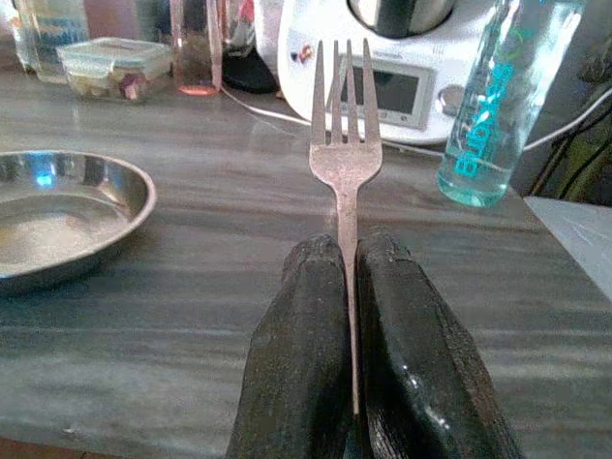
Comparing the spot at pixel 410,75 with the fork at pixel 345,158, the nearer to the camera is the fork at pixel 345,158.
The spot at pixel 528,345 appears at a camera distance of 231 mm.
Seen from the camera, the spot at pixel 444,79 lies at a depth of 485 mm.
